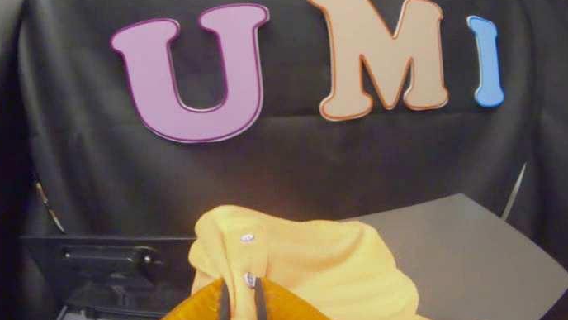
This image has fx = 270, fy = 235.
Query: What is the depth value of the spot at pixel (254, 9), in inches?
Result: 16.2 inches
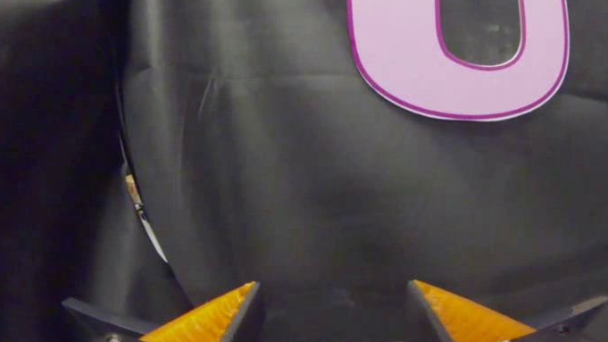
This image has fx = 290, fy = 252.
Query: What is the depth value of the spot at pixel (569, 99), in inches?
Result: 9.4 inches
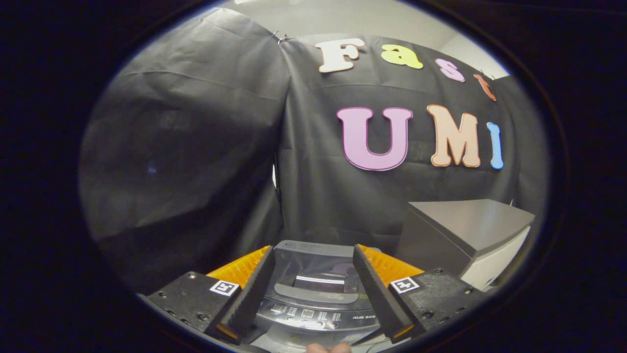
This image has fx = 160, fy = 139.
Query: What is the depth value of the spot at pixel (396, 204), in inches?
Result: 13.0 inches
